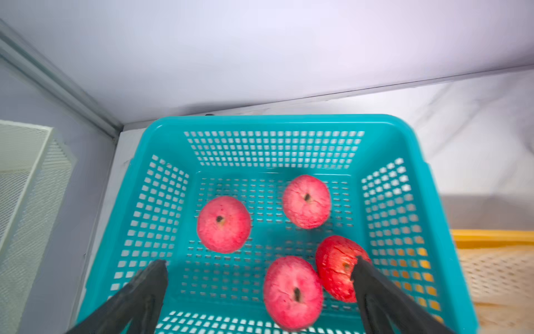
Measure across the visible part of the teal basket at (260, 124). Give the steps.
True size ≈ 35.5 cm
Edges: (108, 224), (447, 224)
Apparent size = 447 - 108 = 339 px
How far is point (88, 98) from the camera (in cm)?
35.5
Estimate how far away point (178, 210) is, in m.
0.30
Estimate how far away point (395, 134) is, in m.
0.23
